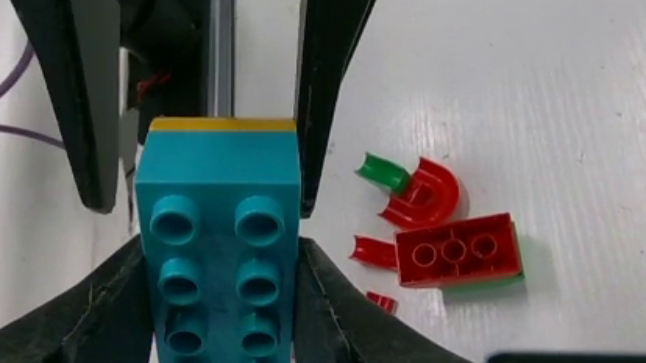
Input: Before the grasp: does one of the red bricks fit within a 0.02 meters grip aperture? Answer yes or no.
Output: no
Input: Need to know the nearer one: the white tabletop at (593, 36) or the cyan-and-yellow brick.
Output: the cyan-and-yellow brick
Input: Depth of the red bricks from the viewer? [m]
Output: roughly 0.334 meters
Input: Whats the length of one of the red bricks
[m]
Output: roughly 0.064 meters
